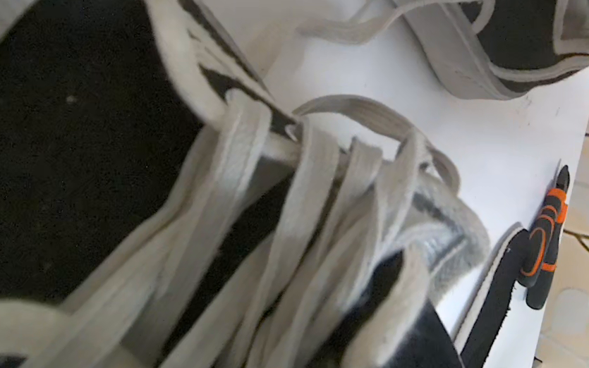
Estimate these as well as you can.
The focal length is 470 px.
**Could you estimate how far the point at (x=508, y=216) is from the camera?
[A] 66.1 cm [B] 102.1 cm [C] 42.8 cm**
C

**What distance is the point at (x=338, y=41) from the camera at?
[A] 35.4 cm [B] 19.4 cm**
B

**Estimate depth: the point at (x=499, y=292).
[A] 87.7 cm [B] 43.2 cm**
B

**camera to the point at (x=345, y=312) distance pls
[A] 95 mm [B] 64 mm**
A

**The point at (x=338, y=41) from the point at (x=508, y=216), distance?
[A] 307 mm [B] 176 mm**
A

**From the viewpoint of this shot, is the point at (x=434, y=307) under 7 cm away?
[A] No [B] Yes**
A

